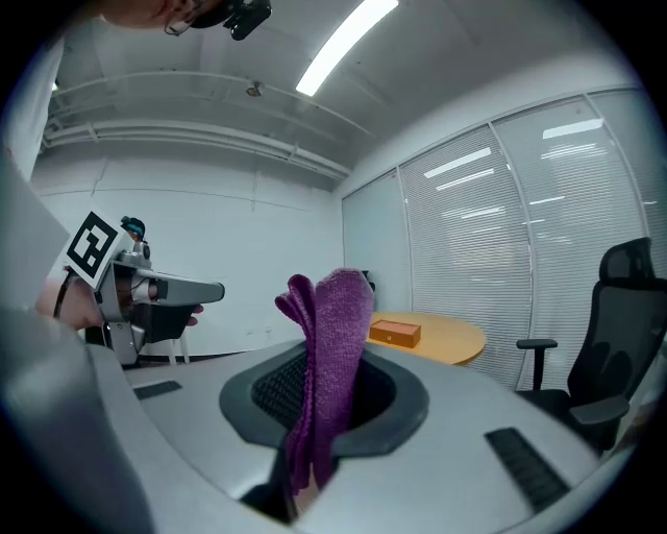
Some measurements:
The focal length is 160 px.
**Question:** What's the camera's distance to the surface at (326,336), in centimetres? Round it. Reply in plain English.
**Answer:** In this image, the depth of the surface at (326,336) is roughly 8 cm.

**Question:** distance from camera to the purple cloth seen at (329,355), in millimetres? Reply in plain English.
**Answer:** The purple cloth seen at (329,355) lies at roughly 77 mm from the camera.

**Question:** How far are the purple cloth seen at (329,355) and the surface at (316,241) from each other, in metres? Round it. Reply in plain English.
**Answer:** The estimated distance from the surface at (316,241) to the purple cloth seen at (329,355) is 2.58 m.

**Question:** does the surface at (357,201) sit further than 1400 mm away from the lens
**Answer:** Yes.

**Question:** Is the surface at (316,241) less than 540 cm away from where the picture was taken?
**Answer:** Yes.

